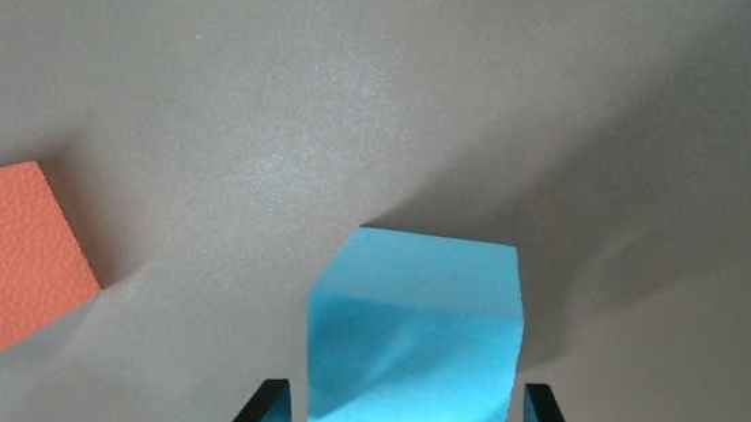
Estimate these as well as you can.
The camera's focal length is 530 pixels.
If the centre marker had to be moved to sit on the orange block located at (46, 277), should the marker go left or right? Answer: left
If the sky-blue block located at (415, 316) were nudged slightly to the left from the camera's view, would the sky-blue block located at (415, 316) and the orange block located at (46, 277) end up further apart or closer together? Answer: closer together
